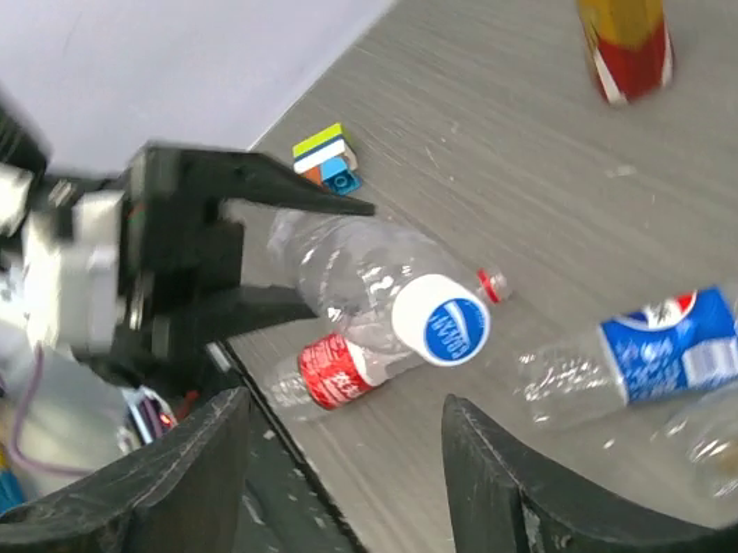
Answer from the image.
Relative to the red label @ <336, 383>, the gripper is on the right.
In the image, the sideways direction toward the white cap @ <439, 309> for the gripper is right.
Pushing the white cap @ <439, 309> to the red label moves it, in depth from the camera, farther
